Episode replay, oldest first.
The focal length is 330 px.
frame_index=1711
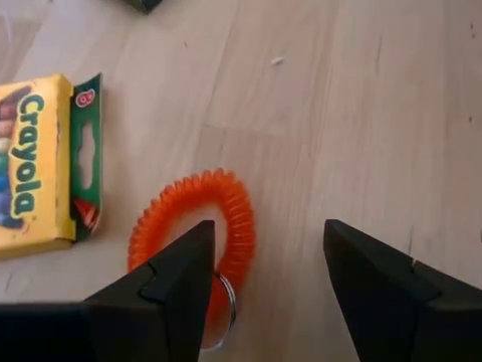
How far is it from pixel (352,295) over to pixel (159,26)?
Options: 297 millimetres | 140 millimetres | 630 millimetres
140 millimetres
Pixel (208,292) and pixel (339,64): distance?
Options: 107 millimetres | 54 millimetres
107 millimetres
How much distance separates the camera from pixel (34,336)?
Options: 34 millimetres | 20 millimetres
34 millimetres
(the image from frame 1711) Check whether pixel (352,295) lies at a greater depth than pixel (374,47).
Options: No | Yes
No
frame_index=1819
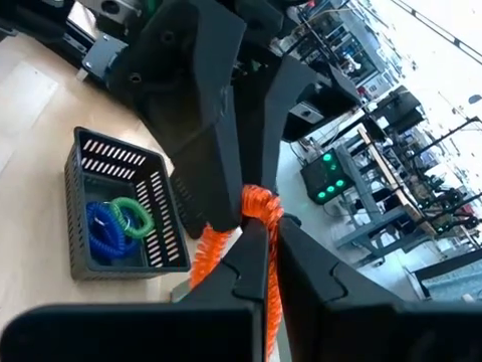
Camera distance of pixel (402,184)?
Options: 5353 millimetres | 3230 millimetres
3230 millimetres
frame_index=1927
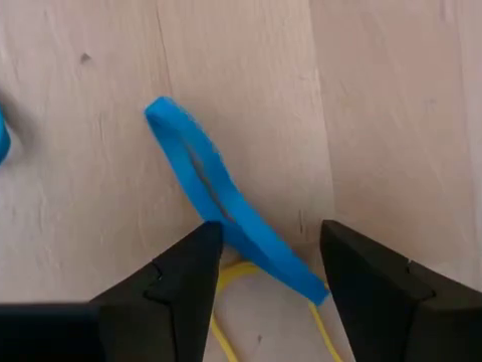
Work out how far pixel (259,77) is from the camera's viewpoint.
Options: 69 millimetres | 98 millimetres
98 millimetres
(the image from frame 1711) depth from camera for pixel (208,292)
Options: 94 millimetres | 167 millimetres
94 millimetres
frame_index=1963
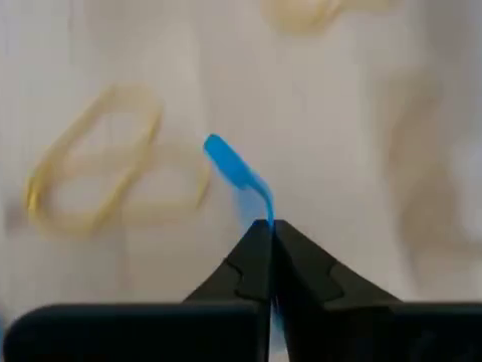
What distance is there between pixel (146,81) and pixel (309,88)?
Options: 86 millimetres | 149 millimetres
86 millimetres
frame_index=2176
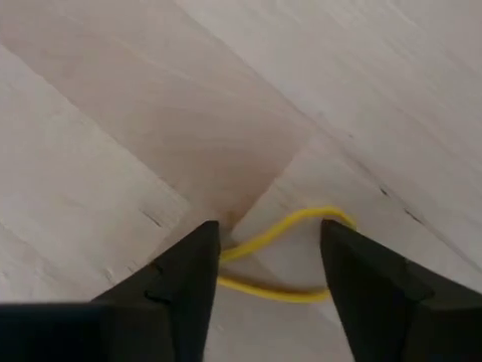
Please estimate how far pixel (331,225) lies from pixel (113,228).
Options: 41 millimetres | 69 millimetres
69 millimetres
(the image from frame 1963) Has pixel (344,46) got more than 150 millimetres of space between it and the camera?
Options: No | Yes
Yes
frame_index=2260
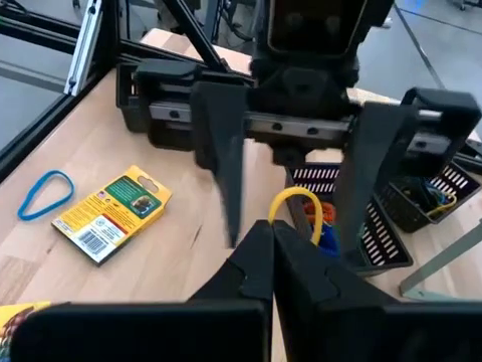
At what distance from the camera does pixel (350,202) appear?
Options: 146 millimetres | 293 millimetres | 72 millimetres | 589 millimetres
146 millimetres
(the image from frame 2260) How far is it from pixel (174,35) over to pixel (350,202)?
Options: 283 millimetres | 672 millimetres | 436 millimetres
672 millimetres
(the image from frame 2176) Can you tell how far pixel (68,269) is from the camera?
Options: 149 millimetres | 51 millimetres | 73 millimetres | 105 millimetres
105 millimetres
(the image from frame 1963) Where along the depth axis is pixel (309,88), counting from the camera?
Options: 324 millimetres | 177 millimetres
177 millimetres
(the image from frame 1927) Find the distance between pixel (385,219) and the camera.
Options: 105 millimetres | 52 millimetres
105 millimetres
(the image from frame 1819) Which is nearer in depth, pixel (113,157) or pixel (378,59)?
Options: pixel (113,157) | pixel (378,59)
pixel (113,157)
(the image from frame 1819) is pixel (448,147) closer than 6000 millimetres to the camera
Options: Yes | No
Yes
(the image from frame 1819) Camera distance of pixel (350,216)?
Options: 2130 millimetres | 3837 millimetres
3837 millimetres
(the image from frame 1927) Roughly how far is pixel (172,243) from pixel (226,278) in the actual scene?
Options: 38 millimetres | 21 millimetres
21 millimetres
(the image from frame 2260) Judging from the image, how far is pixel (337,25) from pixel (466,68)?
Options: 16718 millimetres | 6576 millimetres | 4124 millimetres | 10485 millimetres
4124 millimetres
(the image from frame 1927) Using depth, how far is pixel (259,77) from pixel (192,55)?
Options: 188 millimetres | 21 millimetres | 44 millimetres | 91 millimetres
21 millimetres
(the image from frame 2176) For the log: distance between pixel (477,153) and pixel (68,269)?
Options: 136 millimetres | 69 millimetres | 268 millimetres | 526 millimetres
136 millimetres
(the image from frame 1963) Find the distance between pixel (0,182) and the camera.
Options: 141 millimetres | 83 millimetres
141 millimetres
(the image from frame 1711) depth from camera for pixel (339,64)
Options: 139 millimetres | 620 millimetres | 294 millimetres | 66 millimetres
139 millimetres
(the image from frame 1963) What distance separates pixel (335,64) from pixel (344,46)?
13 millimetres
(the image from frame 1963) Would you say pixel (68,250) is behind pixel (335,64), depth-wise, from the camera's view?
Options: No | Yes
No
